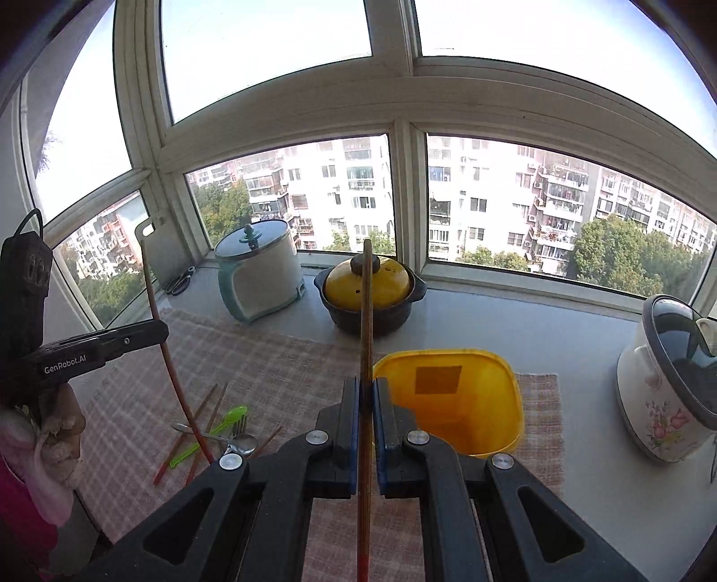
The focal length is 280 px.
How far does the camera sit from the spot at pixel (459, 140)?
~409 millimetres
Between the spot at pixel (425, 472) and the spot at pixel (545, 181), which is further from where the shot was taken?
The spot at pixel (545, 181)
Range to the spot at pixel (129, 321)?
~609 millimetres
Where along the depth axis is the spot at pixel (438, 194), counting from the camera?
~498 millimetres
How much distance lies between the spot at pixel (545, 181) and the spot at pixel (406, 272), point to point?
~336 millimetres
